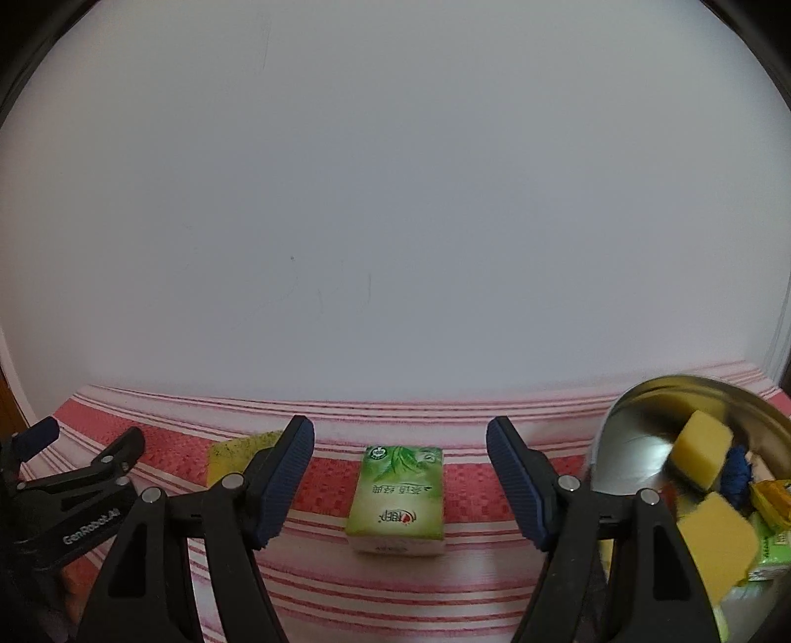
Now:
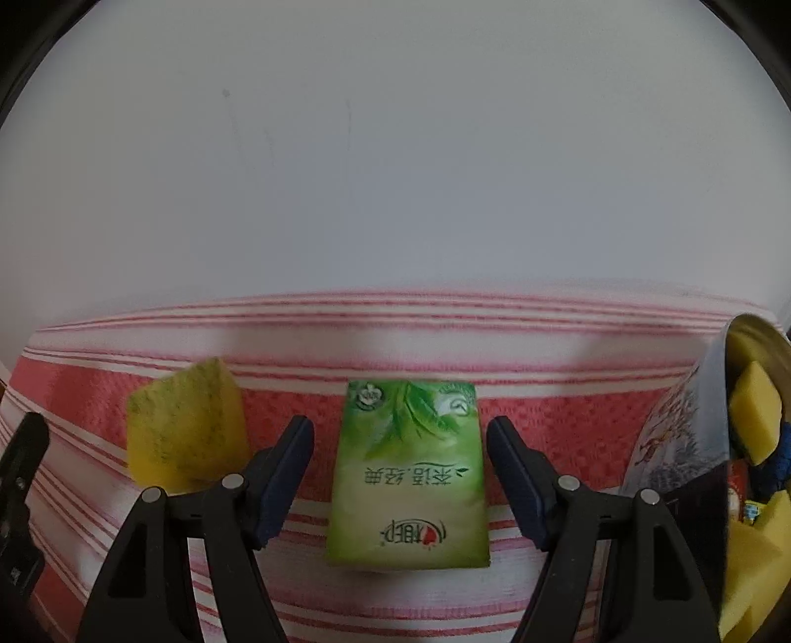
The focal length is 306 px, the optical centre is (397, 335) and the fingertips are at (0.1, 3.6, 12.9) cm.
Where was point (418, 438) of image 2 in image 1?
[404, 472]
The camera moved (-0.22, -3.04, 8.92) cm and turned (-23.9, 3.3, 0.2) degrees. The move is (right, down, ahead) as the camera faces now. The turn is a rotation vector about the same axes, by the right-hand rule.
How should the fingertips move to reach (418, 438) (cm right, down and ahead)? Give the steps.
Same point in image 1: (404, 472)
Lens distortion: too large to triangulate
Depth ≈ 11.0 cm
Right of the camera ≈ 0.8 cm
Down from the camera ≈ 3.9 cm
From the fingertips = (right, down, depth) − fingertips = (0.8, 3.9, 11.0) − (0.1, 3.6, 12.9) = (0.7, 0.3, -1.9) cm
Between the fingers? yes
